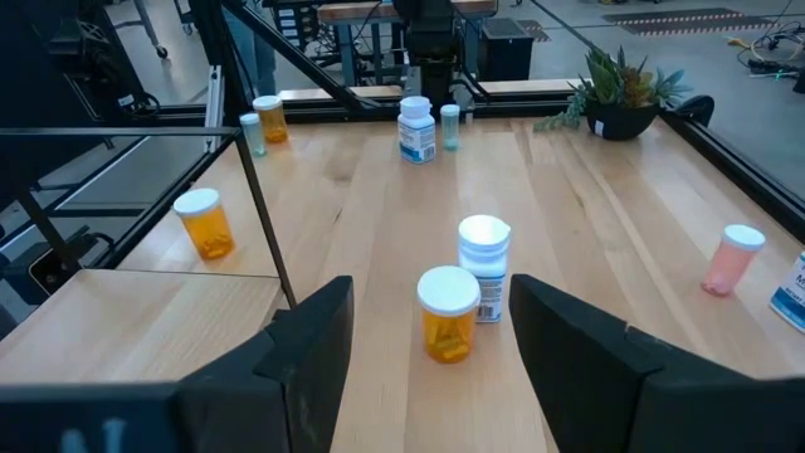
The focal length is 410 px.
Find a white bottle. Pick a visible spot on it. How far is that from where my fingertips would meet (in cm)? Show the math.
Where the fingertips would meet: pixel (442, 296), depth ≈ 10.9 cm
White bottle: pixel (415, 120), depth ≈ 55.6 cm
Forward = object depth - fingertip depth = 55.6 - 10.9 = 44.7 cm
Right of the fingertips ≈ 0.7 cm
Down from the fingertips ≈ -16.4 cm
Total distance = √(forward² + right² + down²) = √(44.7² + 0.7² + (-16.4)²) = 47.6 cm
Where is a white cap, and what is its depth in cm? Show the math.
Location: (448, 290)
Edge pixels: (418, 291), (479, 291)
Apparent span = 479 - 418 = 61 px
Physical span ≈ 4.4 cm
Distance = focal length × physical span / apparent span = 410 × 4.4 / 61 = 29.6 cm
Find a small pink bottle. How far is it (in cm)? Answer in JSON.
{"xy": [742, 238], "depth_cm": 32.3}
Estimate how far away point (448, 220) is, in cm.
47.2
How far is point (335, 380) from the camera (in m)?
0.084
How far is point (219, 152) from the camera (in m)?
0.674
